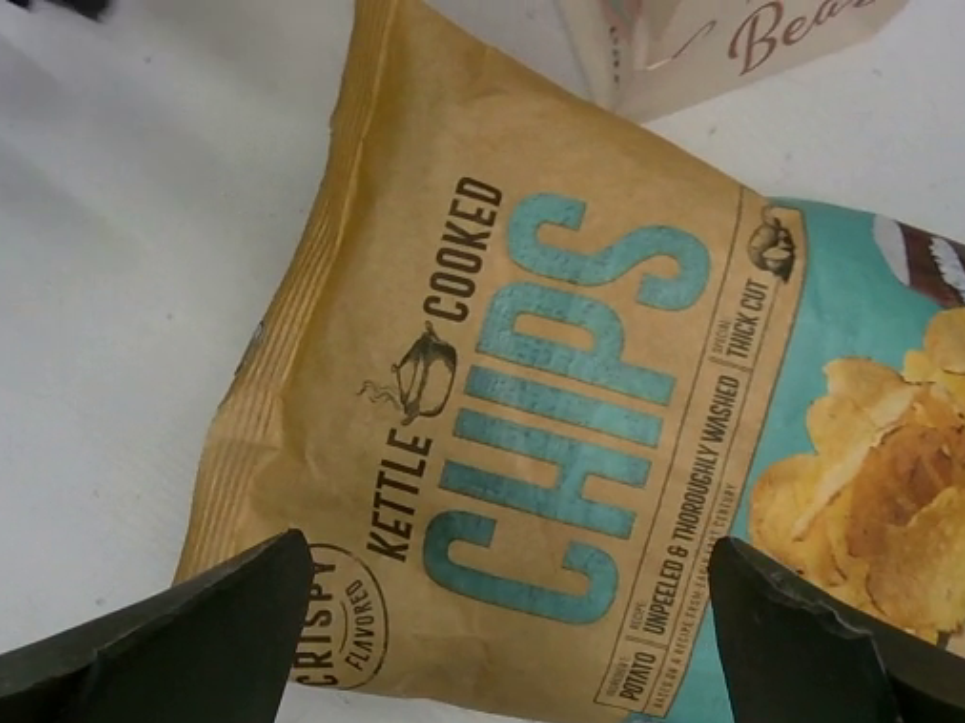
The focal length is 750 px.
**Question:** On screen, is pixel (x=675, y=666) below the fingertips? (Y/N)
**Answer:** Y

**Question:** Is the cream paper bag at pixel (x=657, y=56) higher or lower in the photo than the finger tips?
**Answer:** higher

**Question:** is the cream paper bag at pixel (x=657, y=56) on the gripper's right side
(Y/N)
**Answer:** Y

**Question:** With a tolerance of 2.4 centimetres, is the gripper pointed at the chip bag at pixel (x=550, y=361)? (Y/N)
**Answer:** Y

